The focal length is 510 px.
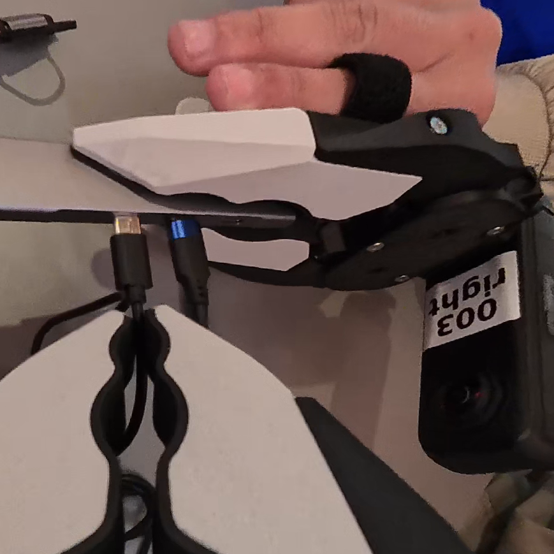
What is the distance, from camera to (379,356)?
0.305 meters

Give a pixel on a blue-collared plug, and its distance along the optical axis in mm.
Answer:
[186, 240], 149 mm

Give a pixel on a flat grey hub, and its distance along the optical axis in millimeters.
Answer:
(37, 183), 126 millimeters

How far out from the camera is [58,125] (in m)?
0.227

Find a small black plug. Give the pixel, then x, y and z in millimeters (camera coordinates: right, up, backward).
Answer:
(130, 256), at (-41, 5, -137)

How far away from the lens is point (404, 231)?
0.194 metres

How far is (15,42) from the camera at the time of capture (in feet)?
0.740

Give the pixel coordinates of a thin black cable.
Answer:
(140,394)
